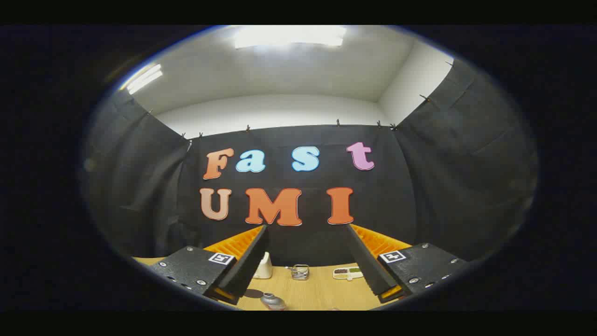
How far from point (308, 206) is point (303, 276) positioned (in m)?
0.502

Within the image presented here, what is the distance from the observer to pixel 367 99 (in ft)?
6.753

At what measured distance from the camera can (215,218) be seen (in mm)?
909

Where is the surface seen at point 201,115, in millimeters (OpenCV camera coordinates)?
(-1435, -948, 1668)

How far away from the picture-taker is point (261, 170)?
103.3 centimetres

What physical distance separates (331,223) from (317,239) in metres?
0.141

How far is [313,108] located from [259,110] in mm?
722

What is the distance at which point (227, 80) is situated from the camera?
1.509 meters

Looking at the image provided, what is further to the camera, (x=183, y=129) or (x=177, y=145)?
(x=183, y=129)

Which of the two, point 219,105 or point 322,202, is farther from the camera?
point 219,105

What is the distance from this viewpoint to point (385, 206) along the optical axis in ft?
3.012

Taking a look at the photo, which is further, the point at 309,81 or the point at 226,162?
the point at 309,81

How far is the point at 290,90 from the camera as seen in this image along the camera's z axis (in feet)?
6.178

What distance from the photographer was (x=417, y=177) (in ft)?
3.059

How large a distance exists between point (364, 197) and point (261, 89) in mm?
2028

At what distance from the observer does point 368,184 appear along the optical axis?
0.981 meters

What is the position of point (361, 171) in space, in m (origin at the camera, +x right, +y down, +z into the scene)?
(0.409, -0.021, 1.017)

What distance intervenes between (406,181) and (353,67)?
5.785 feet

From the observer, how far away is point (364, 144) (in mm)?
1102

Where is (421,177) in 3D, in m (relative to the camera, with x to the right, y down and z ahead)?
(0.889, 0.025, 0.888)

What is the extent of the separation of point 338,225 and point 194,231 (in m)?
1.042
